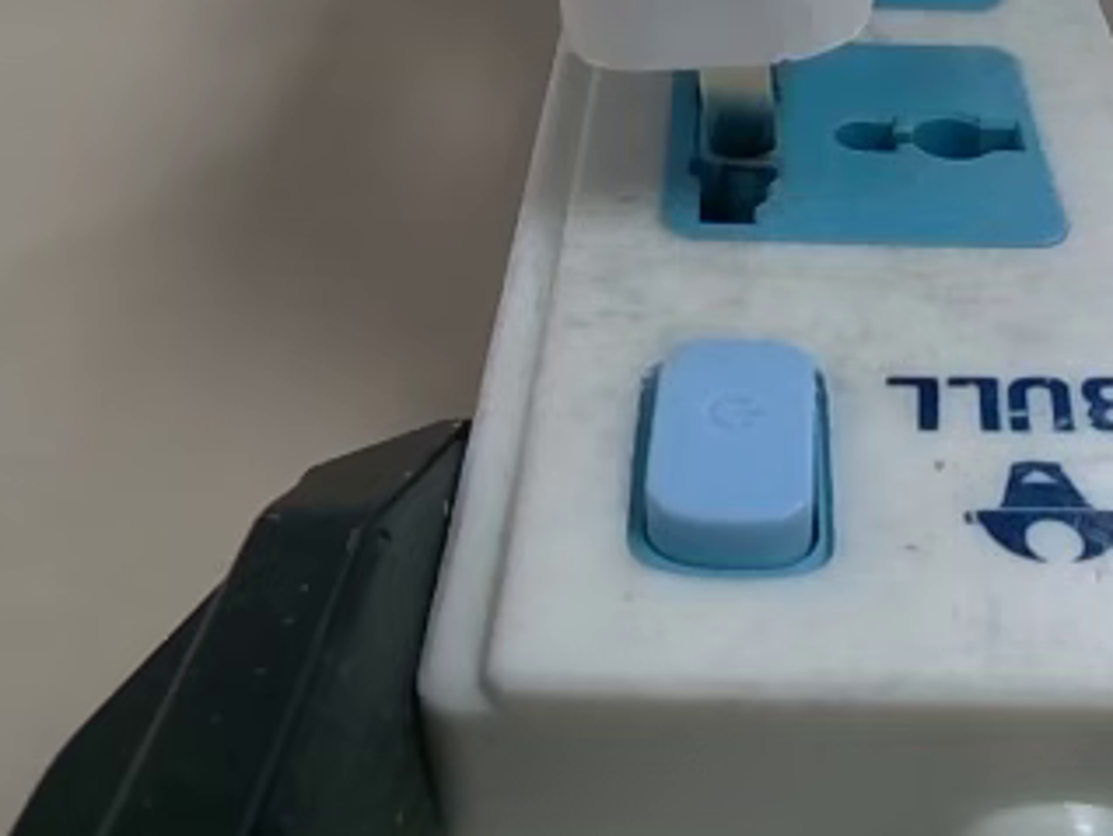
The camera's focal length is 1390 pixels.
Prompt: What's the spatial distance between the blue switch at (733, 449) and the power strip at (1058, 659)? (in cm)
Response: 2.4 centimetres.

Prompt: I'm about to grab the blue switch at (733, 449). How wide is it? (in cm)
Response: 1.2 centimetres.

